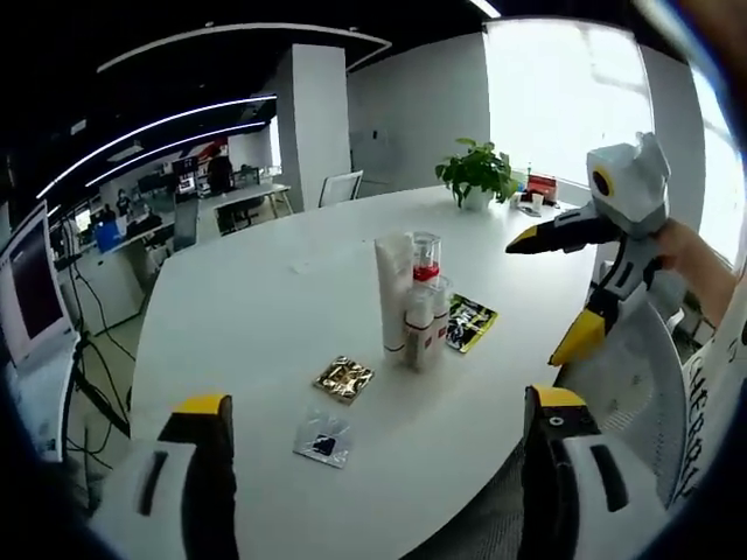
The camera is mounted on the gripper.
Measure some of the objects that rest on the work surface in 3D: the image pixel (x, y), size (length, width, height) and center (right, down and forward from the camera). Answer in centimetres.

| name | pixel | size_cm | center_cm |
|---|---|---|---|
| small white bottle | [419, 317] | [3.1, 2.8, 11.9] | [5.5, 6.9, 29.7] |

